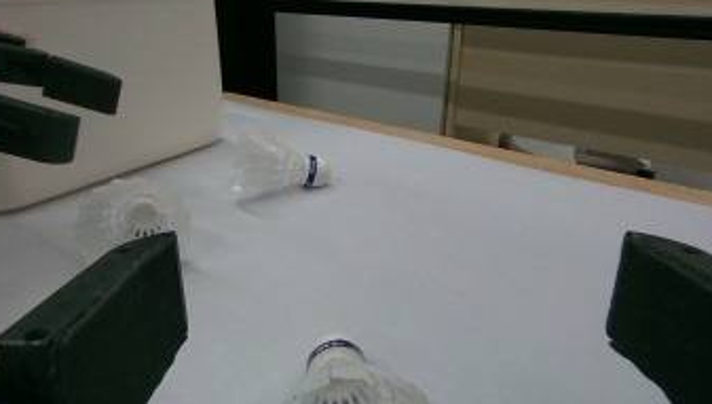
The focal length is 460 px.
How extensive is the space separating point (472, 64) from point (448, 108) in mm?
161

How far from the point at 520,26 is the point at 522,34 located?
0.360 m

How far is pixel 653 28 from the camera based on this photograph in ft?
3.014

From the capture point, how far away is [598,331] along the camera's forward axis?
235 millimetres

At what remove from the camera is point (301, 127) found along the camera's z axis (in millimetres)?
551

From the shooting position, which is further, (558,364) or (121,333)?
(558,364)

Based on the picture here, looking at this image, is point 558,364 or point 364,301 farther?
point 364,301

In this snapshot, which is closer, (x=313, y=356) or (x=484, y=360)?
(x=313, y=356)

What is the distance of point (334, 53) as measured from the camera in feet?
5.653

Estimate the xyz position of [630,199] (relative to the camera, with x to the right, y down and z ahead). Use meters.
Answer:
(0.227, -0.002, 0.379)

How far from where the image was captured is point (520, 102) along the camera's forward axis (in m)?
1.470

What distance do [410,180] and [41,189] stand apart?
299 mm

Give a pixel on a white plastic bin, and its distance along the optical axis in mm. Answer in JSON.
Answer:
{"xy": [157, 68], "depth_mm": 405}

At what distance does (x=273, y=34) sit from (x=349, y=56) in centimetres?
28.1

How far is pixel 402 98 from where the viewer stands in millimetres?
1645

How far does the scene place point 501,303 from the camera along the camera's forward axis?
0.836 ft

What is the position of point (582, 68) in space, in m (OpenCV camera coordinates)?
(0.652, -0.384, 1.338)

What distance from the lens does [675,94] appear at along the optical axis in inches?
48.58
